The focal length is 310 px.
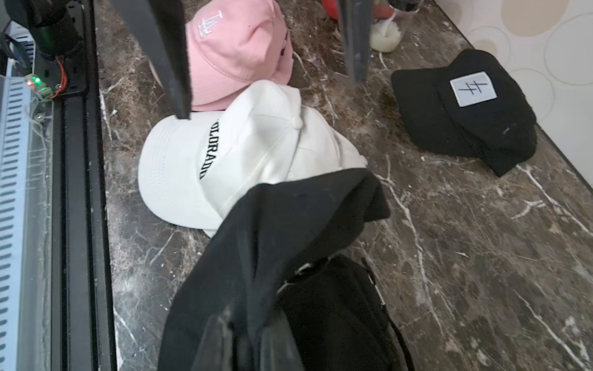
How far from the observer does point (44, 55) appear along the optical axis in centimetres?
41.0

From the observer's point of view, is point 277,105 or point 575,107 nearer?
point 277,105

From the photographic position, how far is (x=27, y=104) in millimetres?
393

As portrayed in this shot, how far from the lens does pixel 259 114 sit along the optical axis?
330 millimetres

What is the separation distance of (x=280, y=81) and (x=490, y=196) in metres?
0.350

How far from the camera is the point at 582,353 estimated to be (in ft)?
1.480

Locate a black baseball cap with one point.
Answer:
[260, 240]

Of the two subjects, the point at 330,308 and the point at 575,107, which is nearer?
the point at 330,308

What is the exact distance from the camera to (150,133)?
0.403 metres

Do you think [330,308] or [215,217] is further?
[215,217]

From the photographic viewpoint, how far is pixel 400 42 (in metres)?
0.631

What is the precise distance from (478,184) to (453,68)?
7.15 inches

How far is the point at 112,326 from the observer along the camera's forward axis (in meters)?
0.331

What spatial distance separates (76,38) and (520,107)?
2.251 ft

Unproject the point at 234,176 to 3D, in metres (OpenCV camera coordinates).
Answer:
(-0.067, -0.010, 0.325)

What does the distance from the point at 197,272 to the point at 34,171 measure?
0.396 meters

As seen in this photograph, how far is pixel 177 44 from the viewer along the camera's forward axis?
16.8cm

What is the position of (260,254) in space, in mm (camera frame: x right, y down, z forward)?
(-12, 20, 101)
